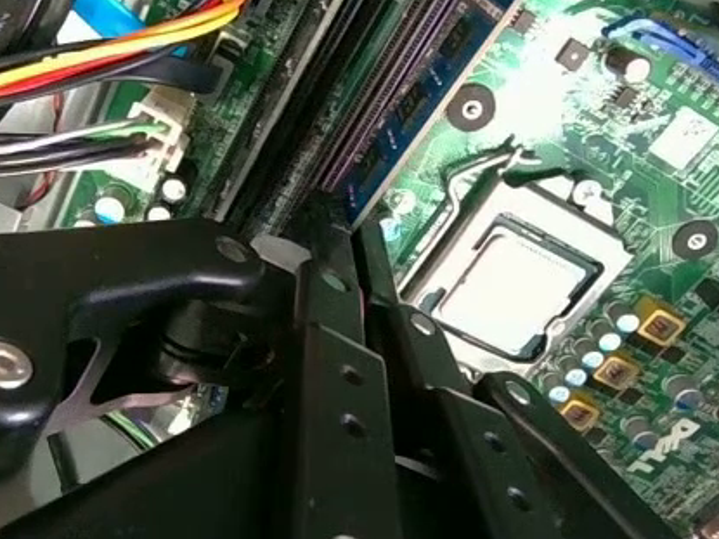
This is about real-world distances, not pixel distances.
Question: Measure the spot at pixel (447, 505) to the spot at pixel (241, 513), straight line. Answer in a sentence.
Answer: A straight line from the spot at pixel (447, 505) to the spot at pixel (241, 513) would be 3.0 cm long.

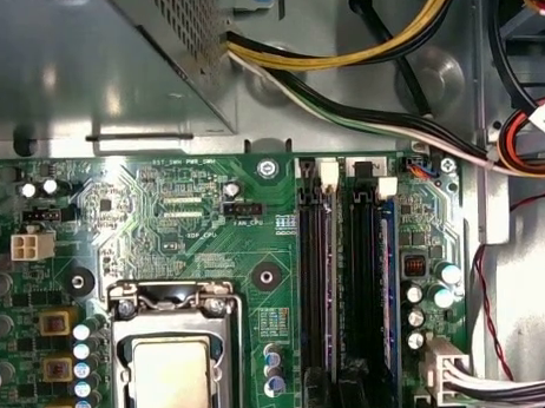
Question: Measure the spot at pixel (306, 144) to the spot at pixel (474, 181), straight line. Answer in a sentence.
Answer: A straight line from the spot at pixel (306, 144) to the spot at pixel (474, 181) would be 7.3 cm long.

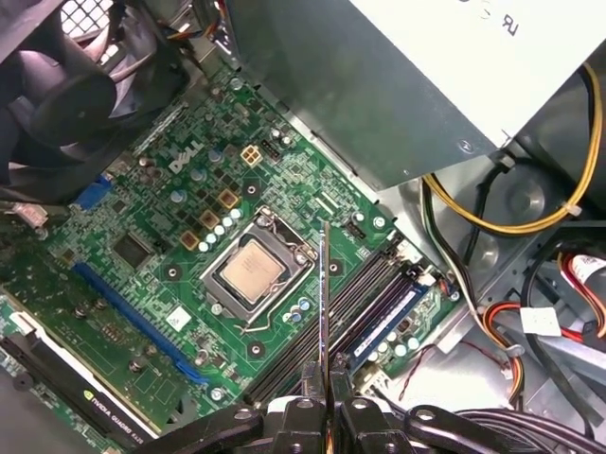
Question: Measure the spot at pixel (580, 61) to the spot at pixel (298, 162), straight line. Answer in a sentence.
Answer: A straight line from the spot at pixel (580, 61) to the spot at pixel (298, 162) would be 16.3 cm long.

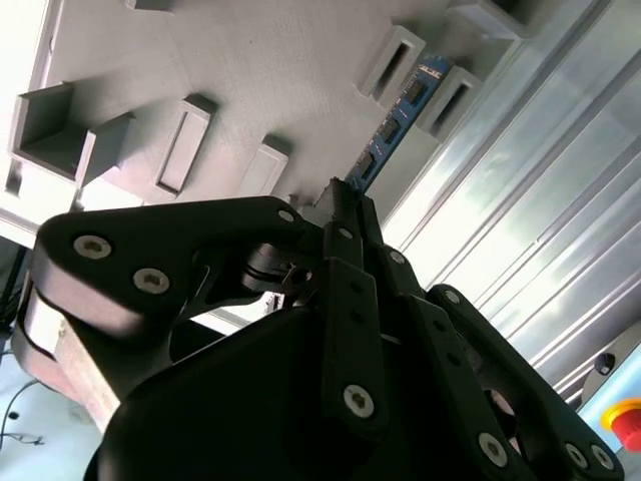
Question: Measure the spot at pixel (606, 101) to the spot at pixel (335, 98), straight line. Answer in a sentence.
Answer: A straight line from the spot at pixel (606, 101) to the spot at pixel (335, 98) would be 15.4 cm long.

